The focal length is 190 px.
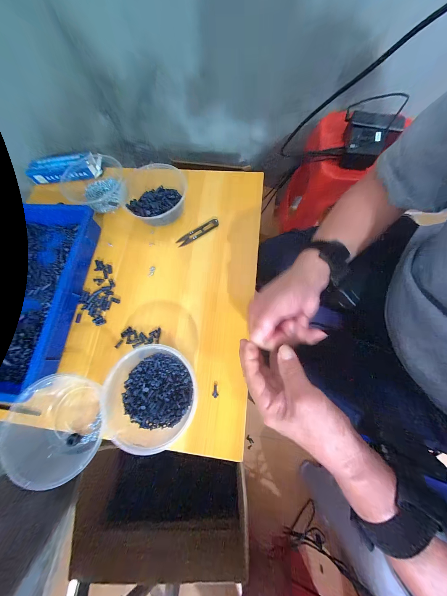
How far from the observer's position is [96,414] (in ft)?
1.05

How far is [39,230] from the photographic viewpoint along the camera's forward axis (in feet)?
1.37

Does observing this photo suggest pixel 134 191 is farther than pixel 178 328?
Yes

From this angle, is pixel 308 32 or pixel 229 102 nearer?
pixel 308 32

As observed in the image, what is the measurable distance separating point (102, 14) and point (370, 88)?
74.4 centimetres

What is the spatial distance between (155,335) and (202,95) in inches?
28.58

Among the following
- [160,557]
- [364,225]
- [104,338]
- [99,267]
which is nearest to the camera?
[364,225]

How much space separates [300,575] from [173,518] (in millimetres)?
410

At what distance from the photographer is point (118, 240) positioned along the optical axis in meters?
0.41

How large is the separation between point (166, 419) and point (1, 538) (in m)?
0.94

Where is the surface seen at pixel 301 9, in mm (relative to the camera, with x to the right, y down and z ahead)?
(145, -539, 351)

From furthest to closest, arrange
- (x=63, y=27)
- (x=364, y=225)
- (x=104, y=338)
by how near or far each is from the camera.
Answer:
(x=63, y=27)
(x=104, y=338)
(x=364, y=225)

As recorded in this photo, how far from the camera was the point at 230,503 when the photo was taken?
72.0cm

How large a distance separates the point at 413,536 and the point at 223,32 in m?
0.80

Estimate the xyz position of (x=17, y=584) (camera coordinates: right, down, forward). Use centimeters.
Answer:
(-65.2, 90.9, 59.5)

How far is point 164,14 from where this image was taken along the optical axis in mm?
378

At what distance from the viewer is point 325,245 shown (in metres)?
0.25

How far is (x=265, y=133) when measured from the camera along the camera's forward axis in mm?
718

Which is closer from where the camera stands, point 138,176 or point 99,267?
point 99,267

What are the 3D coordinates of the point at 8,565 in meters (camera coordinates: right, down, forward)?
(-0.689, 0.858, 0.602)

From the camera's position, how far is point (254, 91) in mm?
553

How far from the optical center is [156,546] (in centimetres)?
57.3

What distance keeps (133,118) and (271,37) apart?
518 mm
